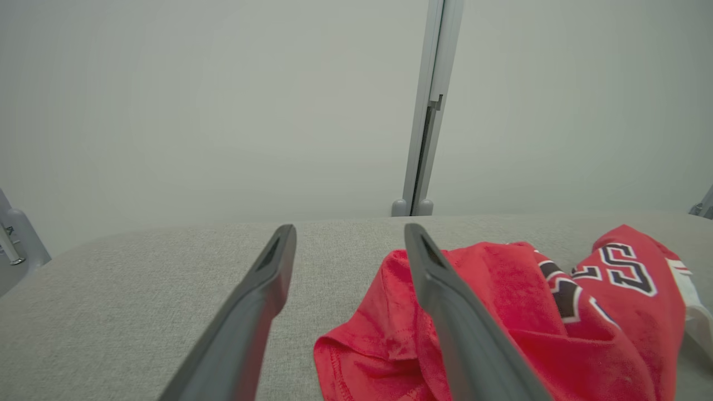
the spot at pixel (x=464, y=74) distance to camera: 602 millimeters
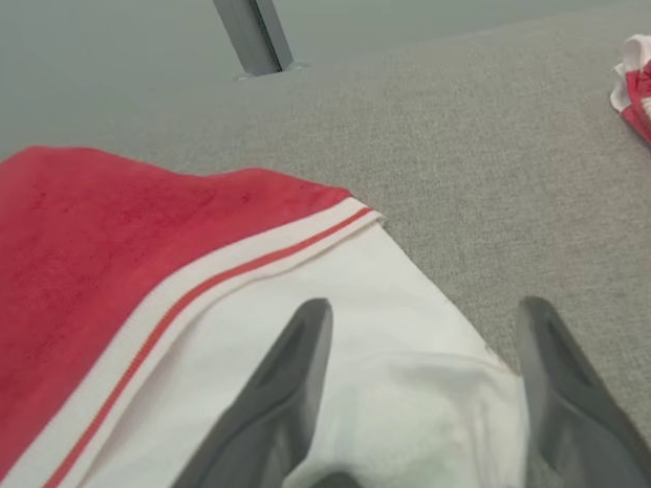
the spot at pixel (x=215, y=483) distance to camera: 69 millimeters
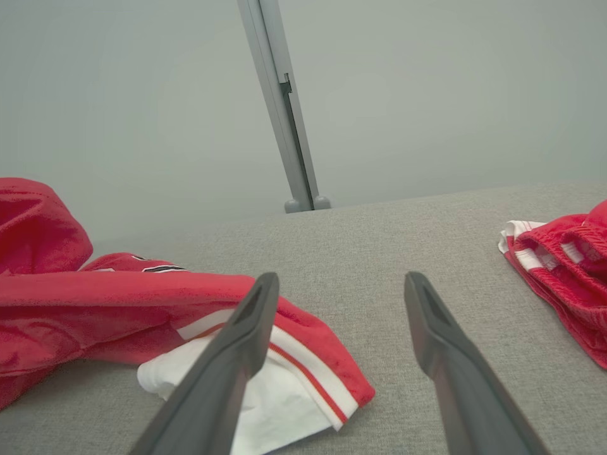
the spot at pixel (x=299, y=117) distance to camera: 675 millimeters
